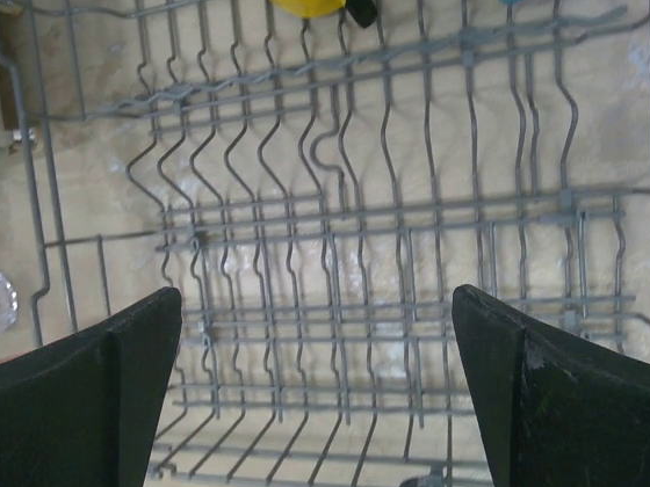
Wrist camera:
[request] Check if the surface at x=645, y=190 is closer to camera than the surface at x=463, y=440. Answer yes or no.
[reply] yes
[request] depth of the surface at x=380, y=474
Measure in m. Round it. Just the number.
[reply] 0.38
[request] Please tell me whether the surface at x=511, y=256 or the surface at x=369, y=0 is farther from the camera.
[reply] surface at x=511, y=256
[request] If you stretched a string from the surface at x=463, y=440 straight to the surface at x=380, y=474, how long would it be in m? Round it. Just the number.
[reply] 0.08
